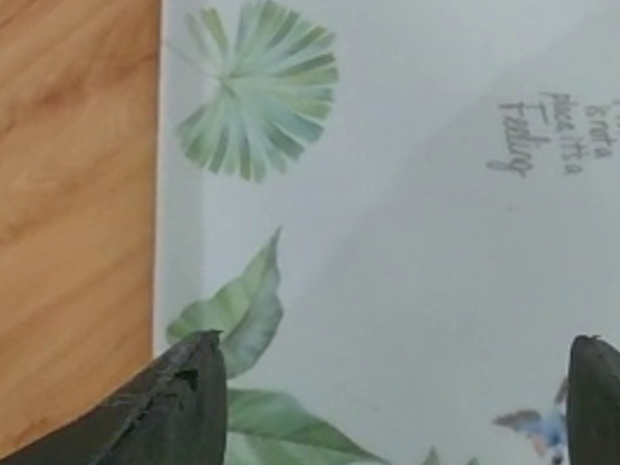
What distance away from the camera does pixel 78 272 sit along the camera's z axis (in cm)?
38.4

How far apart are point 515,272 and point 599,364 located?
0.733 ft

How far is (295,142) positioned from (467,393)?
0.11 metres

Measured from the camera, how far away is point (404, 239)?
35.9cm

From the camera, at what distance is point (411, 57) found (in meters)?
0.38

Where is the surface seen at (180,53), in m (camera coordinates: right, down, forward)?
(-0.047, -0.066, 0.383)

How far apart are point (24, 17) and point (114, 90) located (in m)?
0.05

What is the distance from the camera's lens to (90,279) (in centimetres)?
38.2

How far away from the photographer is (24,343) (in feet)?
1.25

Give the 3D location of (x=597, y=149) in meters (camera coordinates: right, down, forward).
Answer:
(0.103, -0.029, 0.355)

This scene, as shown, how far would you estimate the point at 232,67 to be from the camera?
0.39m

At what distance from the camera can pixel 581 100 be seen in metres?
0.36

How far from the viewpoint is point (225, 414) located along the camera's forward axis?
6.03 inches

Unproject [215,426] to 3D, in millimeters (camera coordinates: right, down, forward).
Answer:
(-12, 26, 141)

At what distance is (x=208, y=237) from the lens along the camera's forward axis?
1.222 feet
